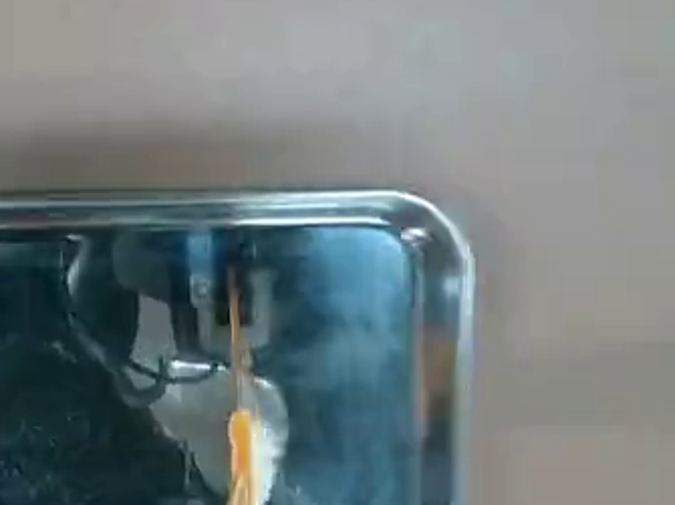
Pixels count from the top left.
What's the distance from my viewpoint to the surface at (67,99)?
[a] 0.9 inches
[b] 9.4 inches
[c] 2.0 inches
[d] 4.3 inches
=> [b] 9.4 inches
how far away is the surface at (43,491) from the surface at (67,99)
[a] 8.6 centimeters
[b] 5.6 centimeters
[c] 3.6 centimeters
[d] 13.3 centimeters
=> [d] 13.3 centimeters
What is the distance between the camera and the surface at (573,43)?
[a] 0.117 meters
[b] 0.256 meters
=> [b] 0.256 meters
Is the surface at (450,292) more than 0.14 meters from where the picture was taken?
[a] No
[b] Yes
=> [b] Yes
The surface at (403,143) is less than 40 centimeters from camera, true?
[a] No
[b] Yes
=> [b] Yes
